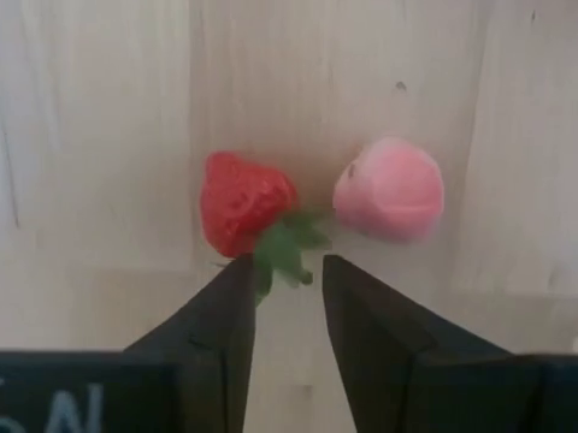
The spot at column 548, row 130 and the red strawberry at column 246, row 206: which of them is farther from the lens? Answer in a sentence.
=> The spot at column 548, row 130 is further away.
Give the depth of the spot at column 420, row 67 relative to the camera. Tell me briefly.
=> 5.1 in, roughly.
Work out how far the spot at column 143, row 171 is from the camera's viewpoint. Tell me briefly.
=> Approximately 5.2 in.
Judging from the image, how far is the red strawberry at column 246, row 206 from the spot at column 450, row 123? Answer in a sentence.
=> That's roughly 2.9 in.
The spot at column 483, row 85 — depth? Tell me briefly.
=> Close to 5.1 in.
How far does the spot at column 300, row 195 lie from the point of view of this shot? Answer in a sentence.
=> I'd say 5.4 in.
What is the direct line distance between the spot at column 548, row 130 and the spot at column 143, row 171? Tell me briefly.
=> ~5.3 in
